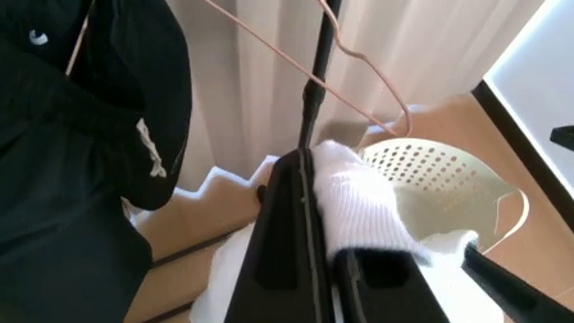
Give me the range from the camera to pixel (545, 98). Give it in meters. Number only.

1.456

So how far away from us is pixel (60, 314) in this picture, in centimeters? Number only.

51.5

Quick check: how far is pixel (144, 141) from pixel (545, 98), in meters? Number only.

1.414

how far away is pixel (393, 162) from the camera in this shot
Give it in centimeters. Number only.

134.9

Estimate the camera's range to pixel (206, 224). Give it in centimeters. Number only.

140.8

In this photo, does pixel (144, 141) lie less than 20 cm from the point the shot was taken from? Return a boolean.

False

